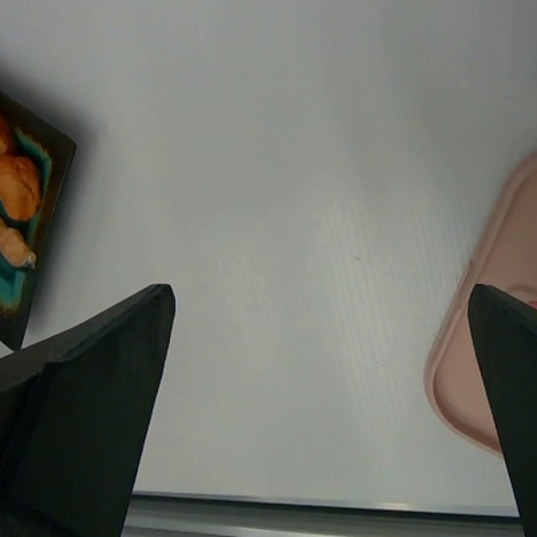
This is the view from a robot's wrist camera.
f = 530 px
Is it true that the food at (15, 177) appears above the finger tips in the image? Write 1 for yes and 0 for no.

1

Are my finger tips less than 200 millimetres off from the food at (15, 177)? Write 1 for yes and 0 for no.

0

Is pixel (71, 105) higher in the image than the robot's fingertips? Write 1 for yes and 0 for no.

1

